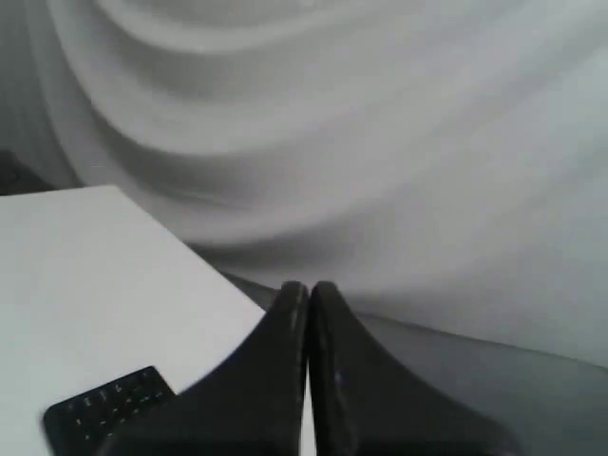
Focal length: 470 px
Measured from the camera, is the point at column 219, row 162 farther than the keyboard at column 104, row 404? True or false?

true

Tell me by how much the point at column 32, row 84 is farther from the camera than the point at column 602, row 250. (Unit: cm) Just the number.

75.2

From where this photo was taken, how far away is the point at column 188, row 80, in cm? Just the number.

106.5

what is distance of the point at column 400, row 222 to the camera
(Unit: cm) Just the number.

89.2

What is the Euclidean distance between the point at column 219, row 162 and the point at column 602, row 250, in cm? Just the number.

74.3

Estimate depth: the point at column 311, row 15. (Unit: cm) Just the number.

89.1

